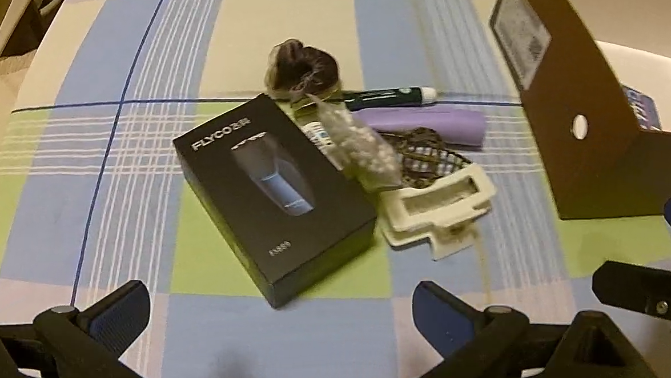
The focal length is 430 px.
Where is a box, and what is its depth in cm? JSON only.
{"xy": [288, 214], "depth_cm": 25.3}
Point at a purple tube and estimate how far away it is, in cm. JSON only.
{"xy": [459, 126], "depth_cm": 31.4}
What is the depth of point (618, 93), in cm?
21.2
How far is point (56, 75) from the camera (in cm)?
38.9
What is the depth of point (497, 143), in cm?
33.4
